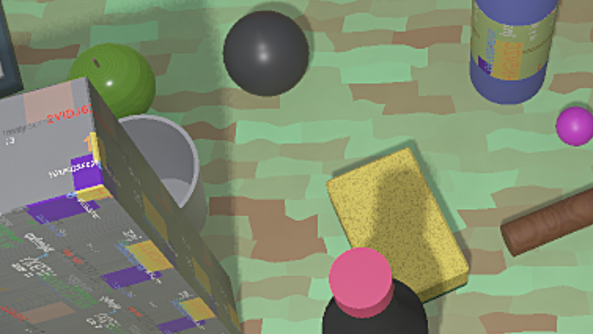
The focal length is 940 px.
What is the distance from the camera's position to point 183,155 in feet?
2.284

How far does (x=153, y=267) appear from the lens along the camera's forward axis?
0.499 m

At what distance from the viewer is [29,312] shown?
514 millimetres

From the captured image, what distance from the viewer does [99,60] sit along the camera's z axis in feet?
2.369

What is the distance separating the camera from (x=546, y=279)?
2.184ft

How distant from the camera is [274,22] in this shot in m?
0.711

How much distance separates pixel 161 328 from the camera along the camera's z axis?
23.24 inches

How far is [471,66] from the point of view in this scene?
2.369ft
